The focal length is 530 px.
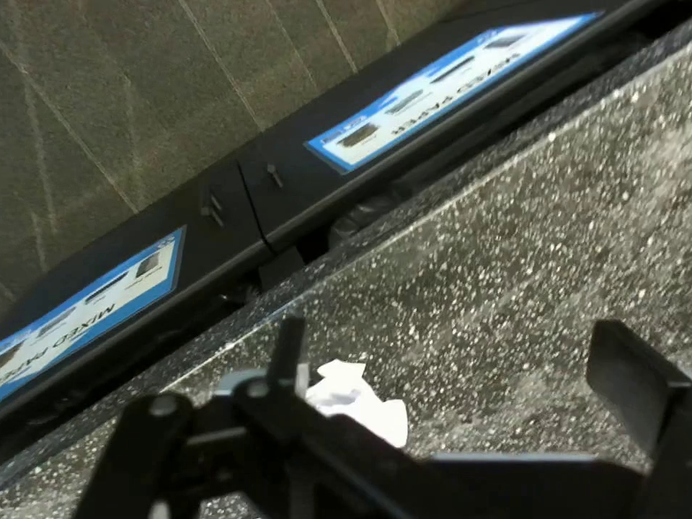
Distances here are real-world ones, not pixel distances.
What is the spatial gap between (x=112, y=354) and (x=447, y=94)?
0.40 m

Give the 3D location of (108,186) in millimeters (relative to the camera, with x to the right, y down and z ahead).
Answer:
(-465, -143, 1042)

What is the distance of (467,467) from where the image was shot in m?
0.09

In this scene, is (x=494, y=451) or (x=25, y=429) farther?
(x=25, y=429)

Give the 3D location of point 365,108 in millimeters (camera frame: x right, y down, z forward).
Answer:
(26, -196, 686)

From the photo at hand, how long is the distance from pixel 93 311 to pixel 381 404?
0.37 m

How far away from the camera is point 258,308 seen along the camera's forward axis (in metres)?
0.31

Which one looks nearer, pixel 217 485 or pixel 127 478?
pixel 127 478

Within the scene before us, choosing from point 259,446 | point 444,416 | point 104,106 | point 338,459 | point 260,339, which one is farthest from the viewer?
point 104,106

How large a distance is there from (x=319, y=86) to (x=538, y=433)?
2.873 feet

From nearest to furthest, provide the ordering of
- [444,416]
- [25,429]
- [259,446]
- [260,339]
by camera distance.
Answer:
[259,446], [260,339], [444,416], [25,429]

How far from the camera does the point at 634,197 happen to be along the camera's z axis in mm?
318

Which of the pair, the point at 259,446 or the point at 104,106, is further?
the point at 104,106

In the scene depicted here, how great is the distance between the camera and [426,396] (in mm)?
336

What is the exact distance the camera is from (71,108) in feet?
3.23

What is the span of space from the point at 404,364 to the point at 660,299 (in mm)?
179

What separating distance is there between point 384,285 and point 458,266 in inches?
1.81

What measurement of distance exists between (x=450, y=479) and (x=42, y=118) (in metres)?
1.11

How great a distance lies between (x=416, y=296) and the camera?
1.019 ft

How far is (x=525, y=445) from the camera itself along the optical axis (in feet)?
1.21

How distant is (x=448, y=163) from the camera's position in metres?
0.48

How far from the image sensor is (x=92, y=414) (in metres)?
0.31

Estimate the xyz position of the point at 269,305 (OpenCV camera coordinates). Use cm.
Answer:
(-4.4, 2.7, 30.6)
